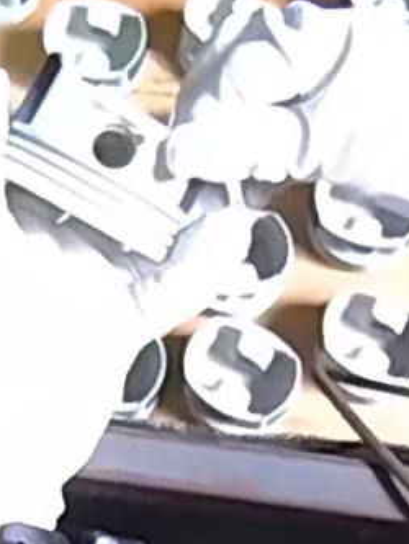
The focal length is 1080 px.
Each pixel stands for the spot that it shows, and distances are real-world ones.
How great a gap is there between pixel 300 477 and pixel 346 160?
119mm

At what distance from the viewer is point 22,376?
37.9cm

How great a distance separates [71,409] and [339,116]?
14.2 centimetres

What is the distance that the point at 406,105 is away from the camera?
39.1cm

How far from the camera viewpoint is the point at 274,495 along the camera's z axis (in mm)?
410

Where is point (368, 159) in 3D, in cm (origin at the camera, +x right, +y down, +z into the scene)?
(5.7, -4.0, 38.2)

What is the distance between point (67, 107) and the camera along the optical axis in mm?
386

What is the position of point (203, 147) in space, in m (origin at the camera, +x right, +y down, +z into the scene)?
(0.000, -0.045, 0.387)

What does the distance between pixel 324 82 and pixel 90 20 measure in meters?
0.47

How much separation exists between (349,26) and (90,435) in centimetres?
17.3

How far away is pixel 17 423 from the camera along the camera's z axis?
37.0 centimetres

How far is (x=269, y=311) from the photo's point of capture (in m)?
0.77

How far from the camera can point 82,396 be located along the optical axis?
0.40m

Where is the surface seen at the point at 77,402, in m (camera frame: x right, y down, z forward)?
(-0.047, 0.048, 0.396)

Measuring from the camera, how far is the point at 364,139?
38.4 cm

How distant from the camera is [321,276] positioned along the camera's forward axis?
0.77 meters
